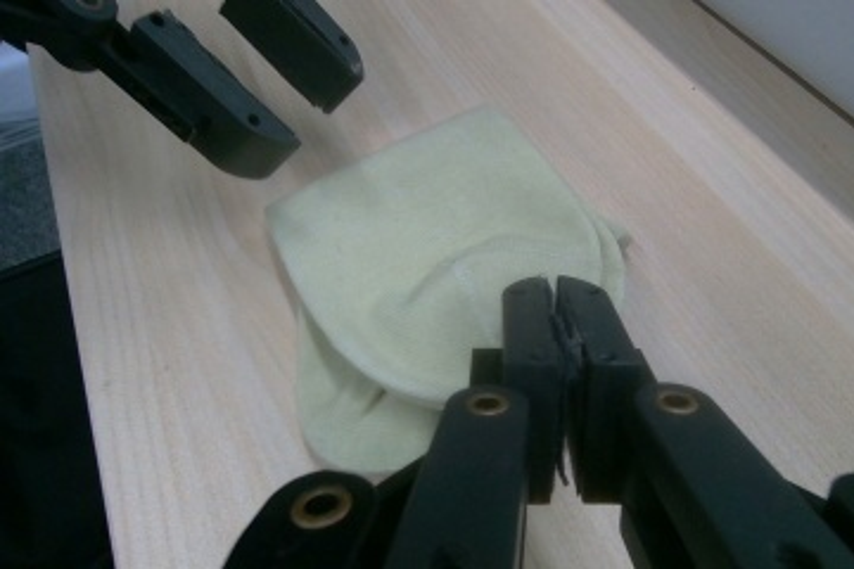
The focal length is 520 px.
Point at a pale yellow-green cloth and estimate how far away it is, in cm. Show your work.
Location: (449, 219)
Edges: (300, 366), (549, 168)
Apparent span = sqrt((549 - 300)^2 + (366 - 168)^2) = 318 px
True span ≈ 8.8 cm
Depth = focal length * true span / apparent span = 520 * 8.8 / 318 = 14.4 cm
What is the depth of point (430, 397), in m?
0.102
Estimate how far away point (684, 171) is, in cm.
17.2
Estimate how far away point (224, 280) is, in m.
0.156
